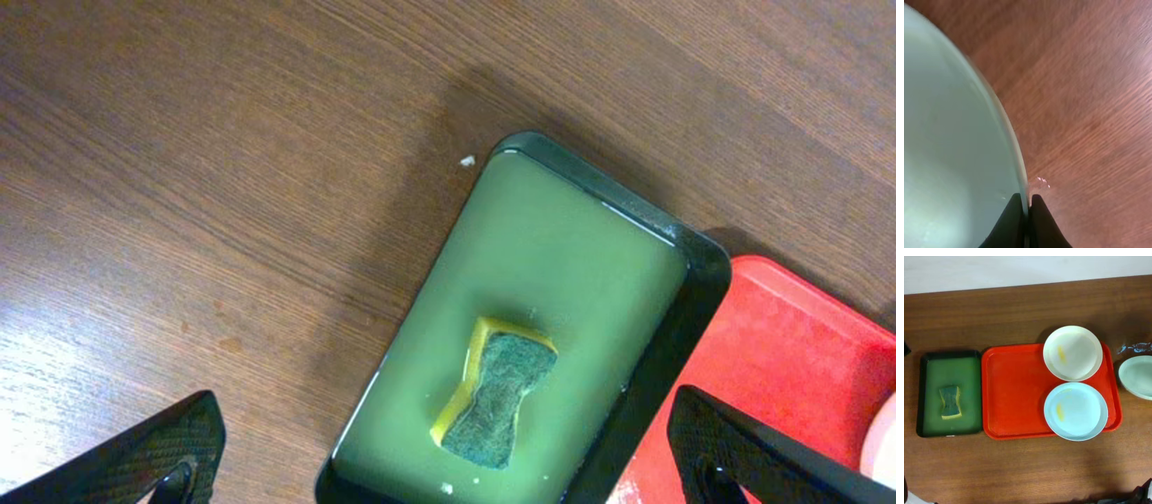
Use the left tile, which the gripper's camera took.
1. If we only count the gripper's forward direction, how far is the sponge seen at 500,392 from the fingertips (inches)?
6.2
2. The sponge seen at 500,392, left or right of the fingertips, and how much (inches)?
right 1.3
